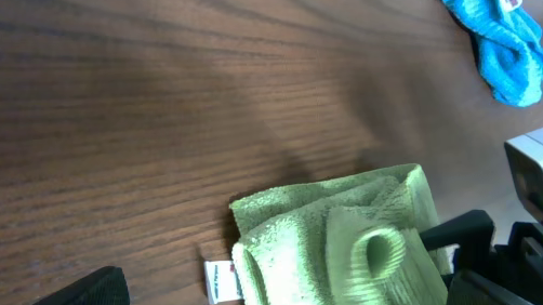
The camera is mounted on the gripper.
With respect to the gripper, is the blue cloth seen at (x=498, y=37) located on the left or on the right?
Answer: right
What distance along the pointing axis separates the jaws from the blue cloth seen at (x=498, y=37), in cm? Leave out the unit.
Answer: 35.2
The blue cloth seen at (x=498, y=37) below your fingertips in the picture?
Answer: no
